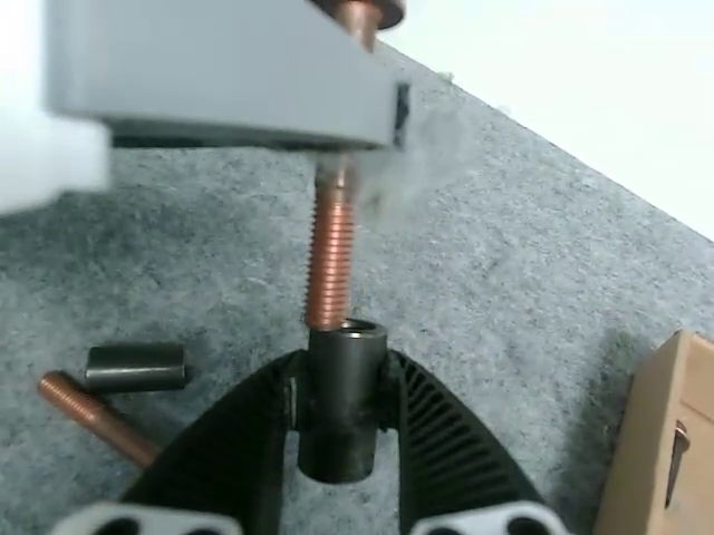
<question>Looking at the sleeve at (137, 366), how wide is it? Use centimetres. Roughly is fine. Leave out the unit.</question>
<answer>2</answer>
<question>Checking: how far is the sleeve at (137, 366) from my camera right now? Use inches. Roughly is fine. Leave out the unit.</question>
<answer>7</answer>
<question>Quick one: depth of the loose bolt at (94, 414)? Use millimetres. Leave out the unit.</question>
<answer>179</answer>
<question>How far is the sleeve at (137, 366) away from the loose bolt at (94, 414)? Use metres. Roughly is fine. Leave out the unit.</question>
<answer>0.02</answer>
